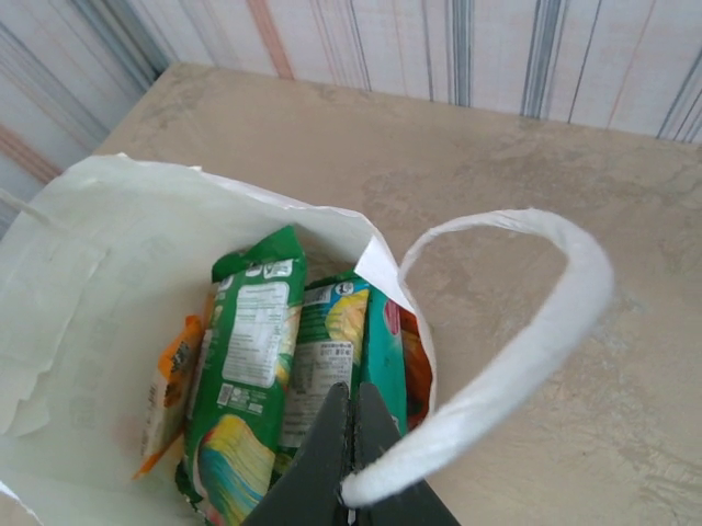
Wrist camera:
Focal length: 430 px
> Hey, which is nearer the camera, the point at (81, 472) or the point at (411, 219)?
The point at (81, 472).
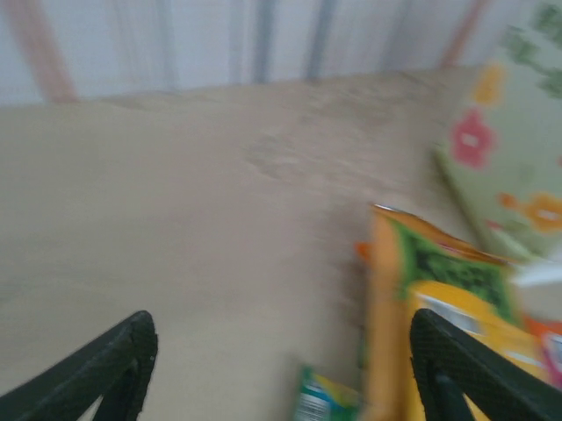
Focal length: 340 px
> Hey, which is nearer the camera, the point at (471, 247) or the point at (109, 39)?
The point at (471, 247).
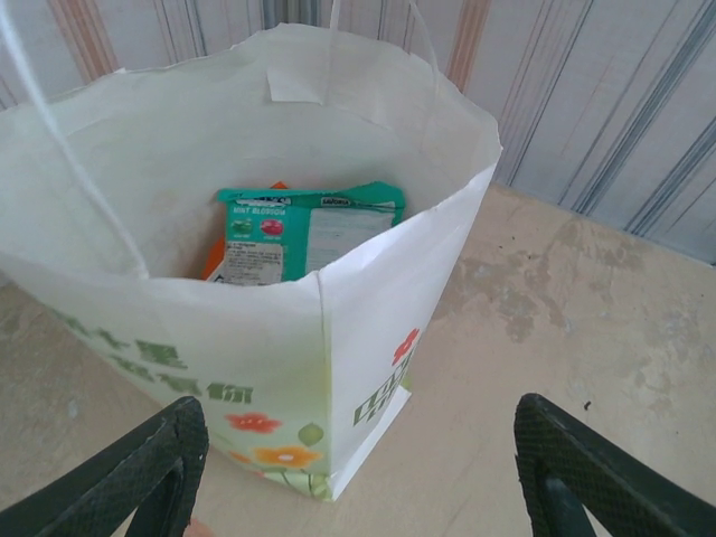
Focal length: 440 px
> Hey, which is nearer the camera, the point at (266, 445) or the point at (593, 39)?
The point at (266, 445).
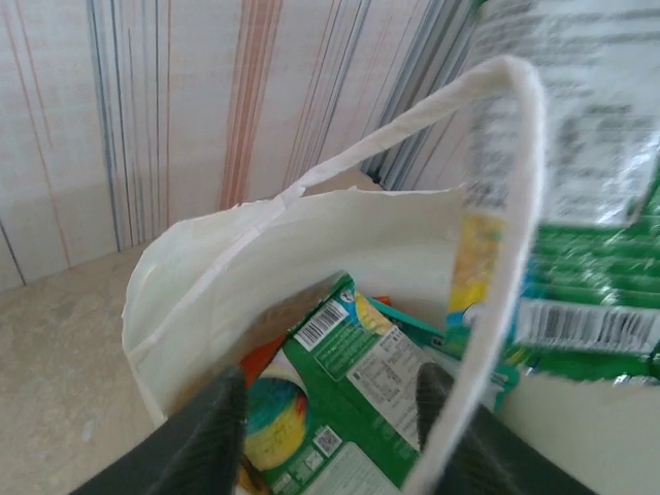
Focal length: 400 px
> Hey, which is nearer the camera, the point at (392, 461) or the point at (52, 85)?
The point at (392, 461).
